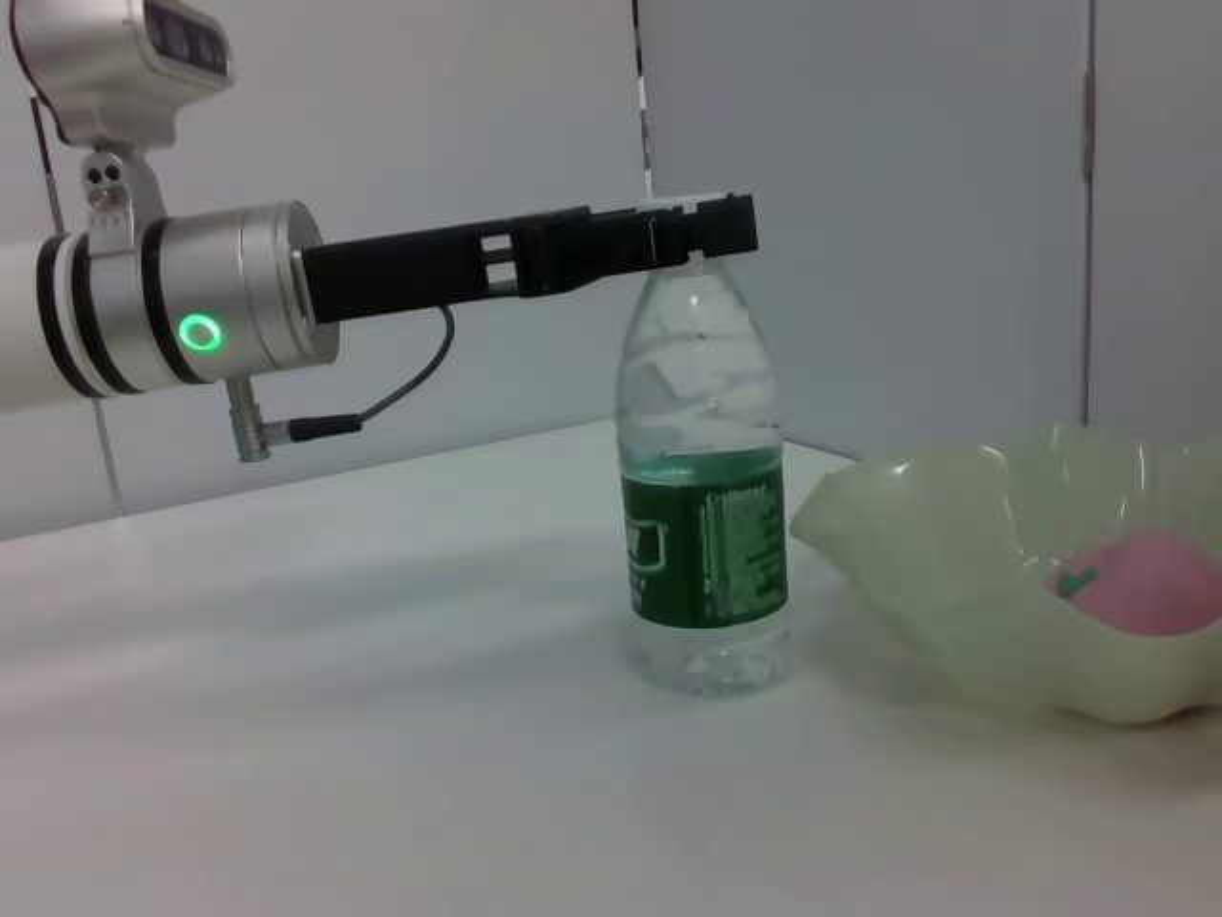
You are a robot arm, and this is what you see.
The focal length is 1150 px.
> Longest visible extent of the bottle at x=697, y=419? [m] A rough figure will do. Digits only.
0.16
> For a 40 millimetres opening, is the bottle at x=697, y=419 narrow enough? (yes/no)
No.
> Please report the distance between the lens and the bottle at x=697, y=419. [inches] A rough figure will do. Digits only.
16
